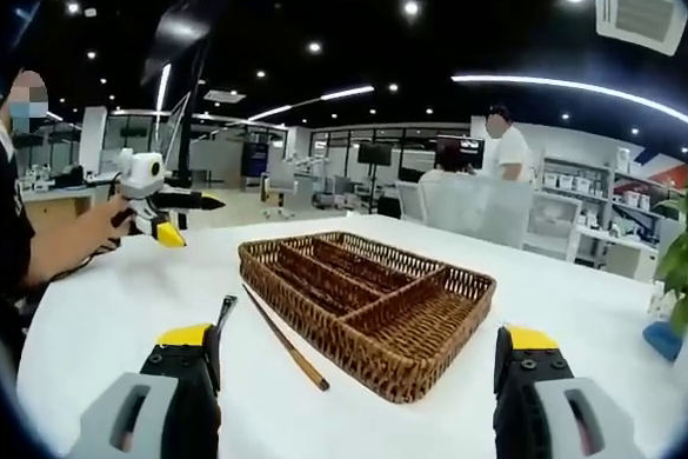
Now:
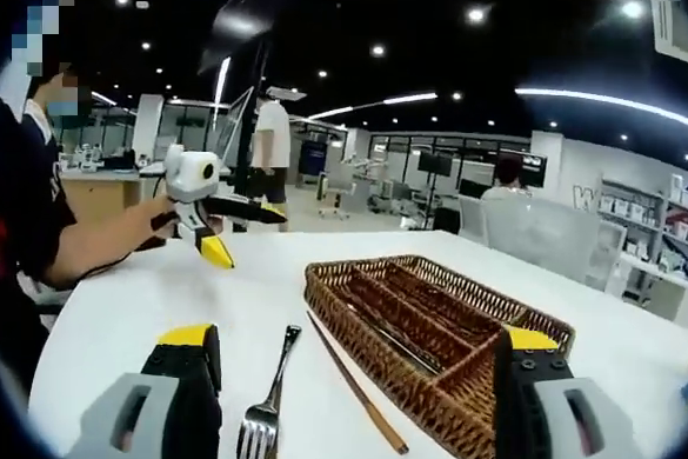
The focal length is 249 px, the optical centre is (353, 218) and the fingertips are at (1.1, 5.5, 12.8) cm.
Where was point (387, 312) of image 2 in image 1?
[311, 278]
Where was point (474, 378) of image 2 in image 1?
[393, 326]
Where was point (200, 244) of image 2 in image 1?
[156, 230]
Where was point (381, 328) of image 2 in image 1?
[307, 292]
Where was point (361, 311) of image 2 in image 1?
[290, 280]
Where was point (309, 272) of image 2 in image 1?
[242, 250]
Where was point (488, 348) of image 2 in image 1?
[401, 298]
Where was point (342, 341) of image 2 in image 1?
[271, 303]
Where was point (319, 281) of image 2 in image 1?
[251, 258]
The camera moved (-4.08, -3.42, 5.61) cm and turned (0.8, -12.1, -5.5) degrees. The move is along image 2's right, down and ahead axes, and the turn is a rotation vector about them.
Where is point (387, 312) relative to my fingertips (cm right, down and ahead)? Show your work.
In image 1: (311, 278)
Lens distortion: too large to triangulate
Depth ≈ 32.4 cm
Right of the camera ≈ 4.7 cm
Down from the camera ≈ 13.0 cm
Offset = (right, down, depth) - fingertips = (4.7, 13.0, 32.4) - (1.1, 5.5, 12.8) = (3.6, 7.5, 19.6) cm
Between the fingers? no
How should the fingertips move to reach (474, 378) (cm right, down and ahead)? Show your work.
In image 1: (393, 326)
Lens distortion: too large to triangulate
Depth ≈ 21.1 cm
Right of the camera ≈ 13.5 cm
Down from the camera ≈ 17.9 cm
Offset = (right, down, depth) - fingertips = (13.5, 17.9, 21.1) - (1.1, 5.5, 12.8) = (12.4, 12.4, 8.3) cm
Between the fingers? no
